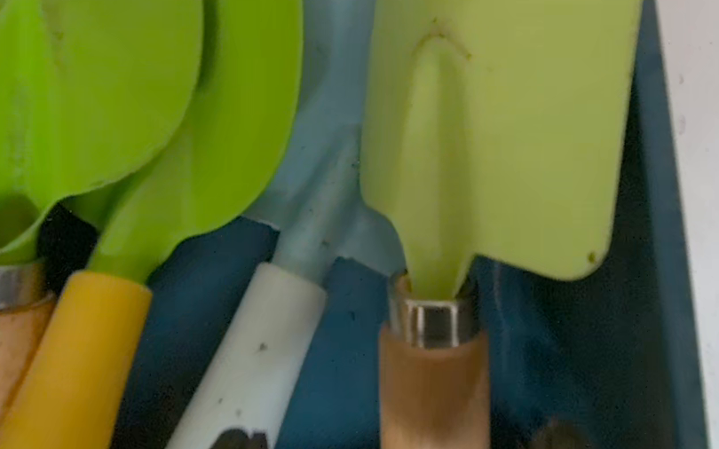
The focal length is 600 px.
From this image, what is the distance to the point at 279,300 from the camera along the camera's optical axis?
0.475 ft

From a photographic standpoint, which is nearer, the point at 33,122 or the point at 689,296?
the point at 689,296

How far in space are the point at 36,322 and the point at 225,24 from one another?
0.070 metres

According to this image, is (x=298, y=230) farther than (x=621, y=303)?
Yes

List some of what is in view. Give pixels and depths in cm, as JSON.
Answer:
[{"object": "pale green shovel", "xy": [507, 17], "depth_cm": 10.4}, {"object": "white shovel", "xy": [325, 121], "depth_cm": 14.8}]

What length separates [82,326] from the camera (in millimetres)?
125

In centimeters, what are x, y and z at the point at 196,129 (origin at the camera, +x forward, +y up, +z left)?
(13.7, 2.1, 3.7)

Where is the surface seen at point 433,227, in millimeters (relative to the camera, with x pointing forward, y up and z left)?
(122, 0, -15)

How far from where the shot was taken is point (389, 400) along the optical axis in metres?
0.127

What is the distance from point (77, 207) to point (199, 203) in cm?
2.6

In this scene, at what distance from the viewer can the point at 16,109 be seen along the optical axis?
12.7cm

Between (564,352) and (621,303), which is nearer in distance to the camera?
(621,303)

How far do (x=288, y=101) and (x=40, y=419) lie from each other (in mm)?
74

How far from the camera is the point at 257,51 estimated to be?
135mm

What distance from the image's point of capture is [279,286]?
14.6 centimetres

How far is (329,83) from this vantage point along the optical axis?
147 mm

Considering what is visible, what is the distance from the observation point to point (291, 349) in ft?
0.476

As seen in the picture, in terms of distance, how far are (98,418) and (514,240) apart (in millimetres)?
86
